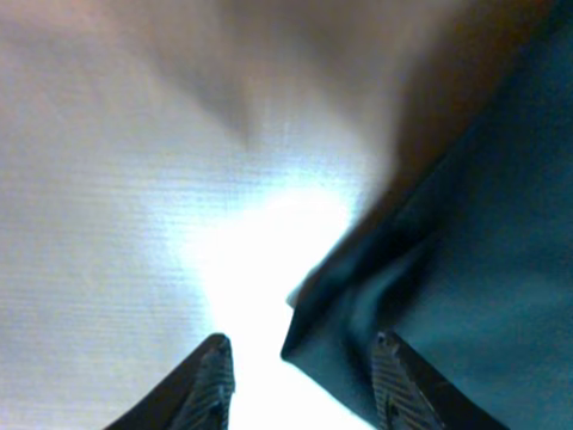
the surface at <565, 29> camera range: 122 mm
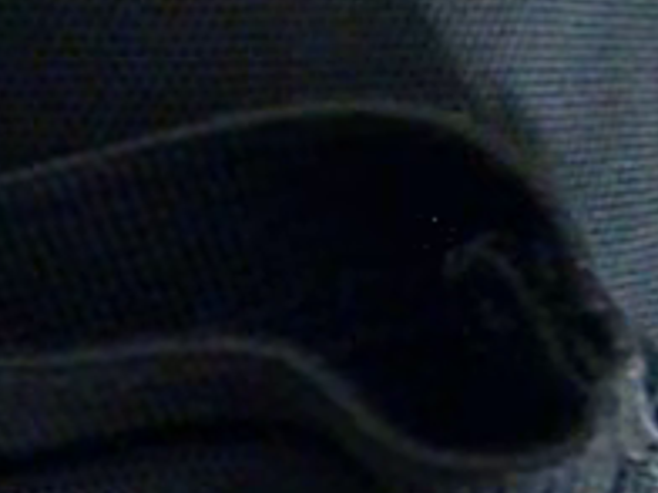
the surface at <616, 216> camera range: 113 mm
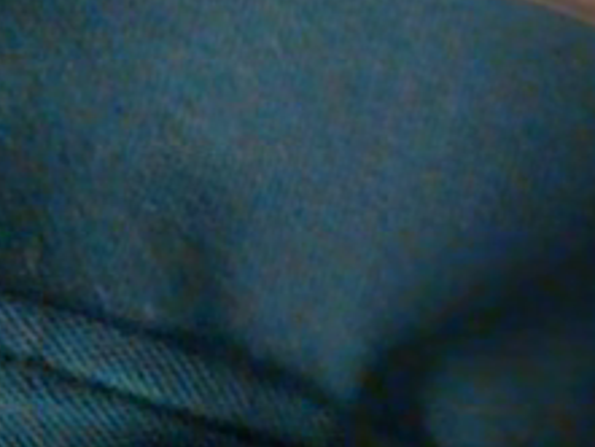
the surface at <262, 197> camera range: 123 mm
